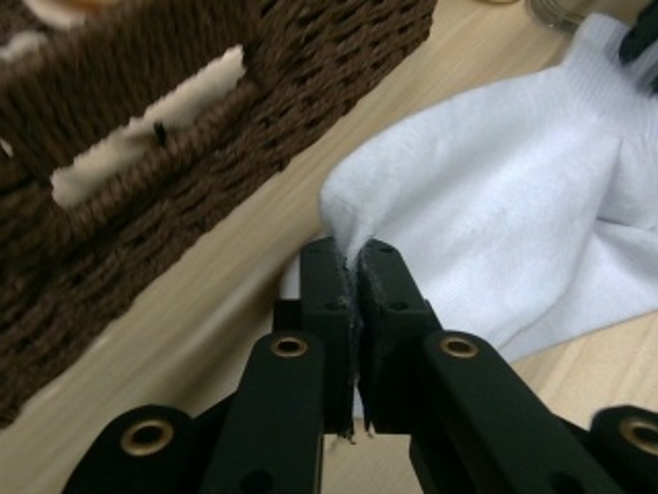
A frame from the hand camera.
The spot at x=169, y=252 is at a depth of 18.5 cm.
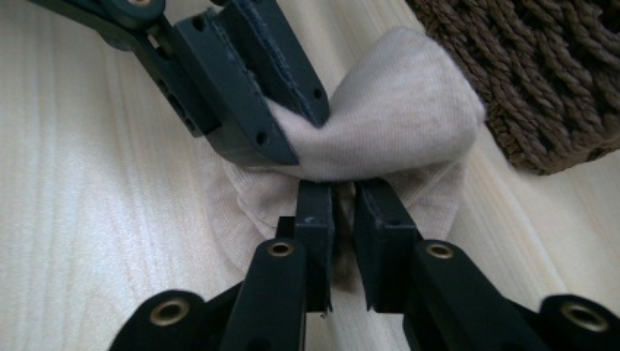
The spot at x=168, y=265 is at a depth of 10.8 cm.
